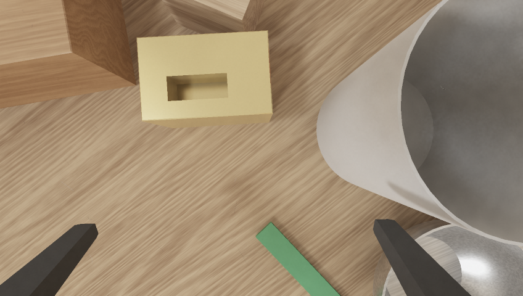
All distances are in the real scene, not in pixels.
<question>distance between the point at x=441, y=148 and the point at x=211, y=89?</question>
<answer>159 mm</answer>
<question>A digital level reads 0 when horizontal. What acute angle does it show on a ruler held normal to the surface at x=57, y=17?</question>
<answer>90°</answer>
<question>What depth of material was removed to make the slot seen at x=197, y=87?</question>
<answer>18 mm</answer>
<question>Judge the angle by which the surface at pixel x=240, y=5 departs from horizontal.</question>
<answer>0°</answer>
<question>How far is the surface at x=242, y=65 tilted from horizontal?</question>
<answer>0°</answer>
